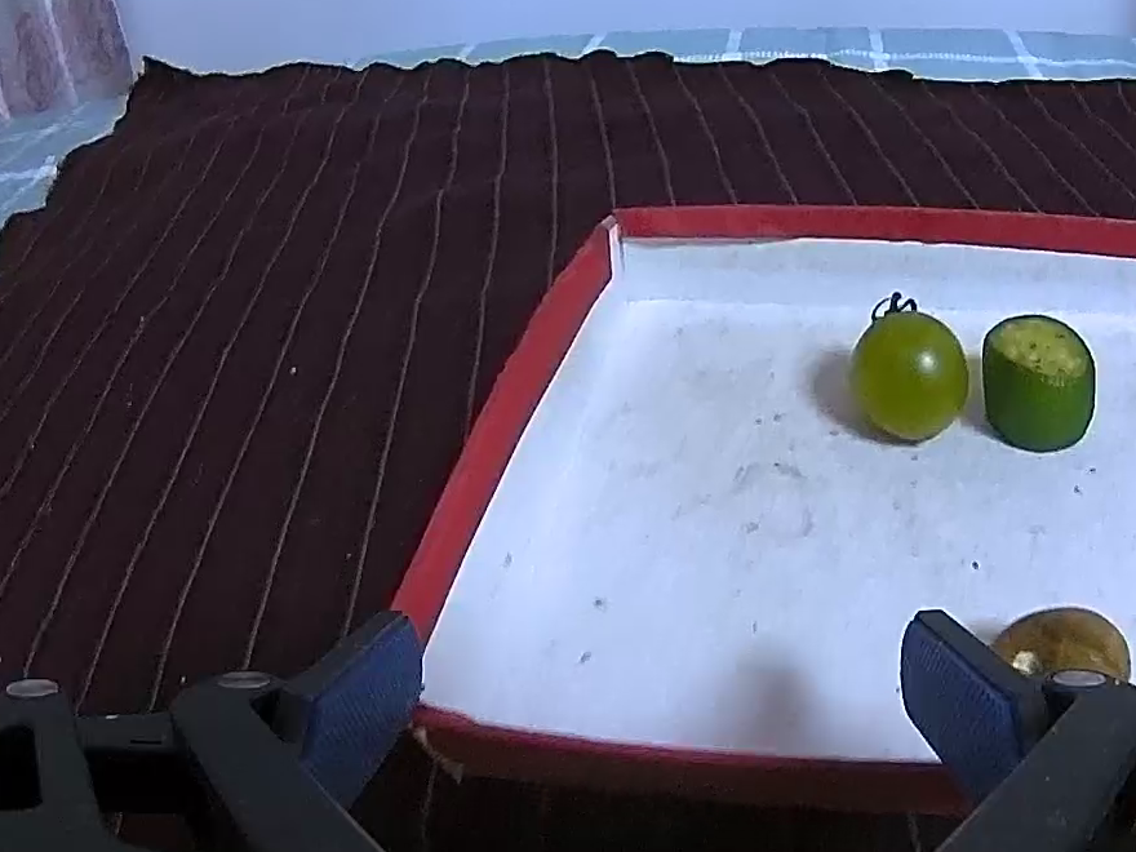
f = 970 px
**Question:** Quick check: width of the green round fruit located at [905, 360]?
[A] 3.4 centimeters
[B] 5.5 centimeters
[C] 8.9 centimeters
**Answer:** A

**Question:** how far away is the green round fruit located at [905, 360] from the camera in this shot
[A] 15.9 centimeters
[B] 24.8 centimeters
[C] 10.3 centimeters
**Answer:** B

